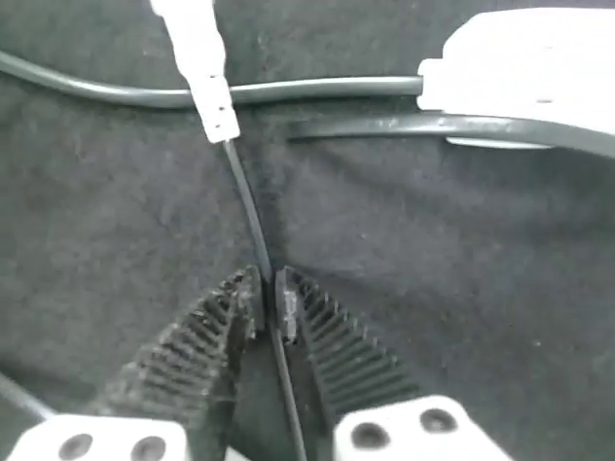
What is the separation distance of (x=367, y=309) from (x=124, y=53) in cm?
9.6

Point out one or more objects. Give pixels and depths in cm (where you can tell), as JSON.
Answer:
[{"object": "white plug", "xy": [197, 40], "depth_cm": 11.3}, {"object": "white socket block", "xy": [527, 58], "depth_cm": 11.0}, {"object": "thin black cord", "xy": [246, 195]}]

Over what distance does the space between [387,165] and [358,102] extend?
0.75 inches

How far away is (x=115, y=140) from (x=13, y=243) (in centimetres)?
4.0

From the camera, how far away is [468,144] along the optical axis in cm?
12.2

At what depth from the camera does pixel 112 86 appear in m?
0.116

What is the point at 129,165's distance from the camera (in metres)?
0.119

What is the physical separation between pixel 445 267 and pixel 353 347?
44 millimetres

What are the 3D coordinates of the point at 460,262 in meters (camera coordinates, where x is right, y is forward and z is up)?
(0.044, 0.127, -0.009)

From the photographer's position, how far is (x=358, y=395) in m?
0.085

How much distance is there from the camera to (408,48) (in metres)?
0.119

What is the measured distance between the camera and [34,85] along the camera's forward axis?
0.380ft

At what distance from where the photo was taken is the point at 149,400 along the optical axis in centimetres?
8.3

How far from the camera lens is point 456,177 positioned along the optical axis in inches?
4.88

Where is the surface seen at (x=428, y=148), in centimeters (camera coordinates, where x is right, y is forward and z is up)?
(3.4, 12.3, 2.3)
